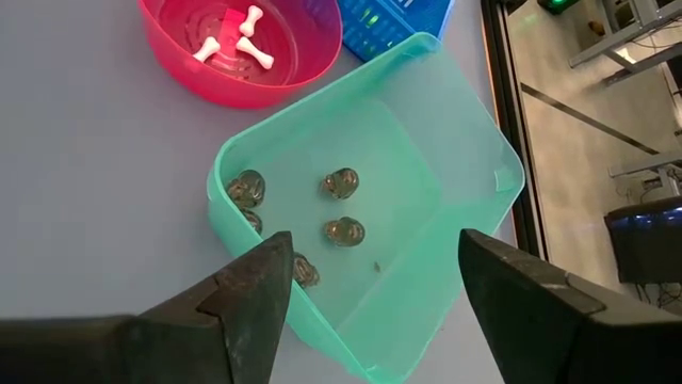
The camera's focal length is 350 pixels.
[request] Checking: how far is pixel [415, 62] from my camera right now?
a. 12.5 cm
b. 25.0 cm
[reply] b.
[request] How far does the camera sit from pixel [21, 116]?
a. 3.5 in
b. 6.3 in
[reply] b.
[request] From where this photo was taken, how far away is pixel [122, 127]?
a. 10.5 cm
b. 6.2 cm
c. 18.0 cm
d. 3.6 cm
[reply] c.
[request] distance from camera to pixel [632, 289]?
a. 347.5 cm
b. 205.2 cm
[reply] b.
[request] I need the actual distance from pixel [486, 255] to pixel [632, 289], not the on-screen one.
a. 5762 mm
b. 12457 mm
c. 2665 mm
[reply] c.
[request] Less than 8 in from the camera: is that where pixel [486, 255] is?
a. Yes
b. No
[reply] a.
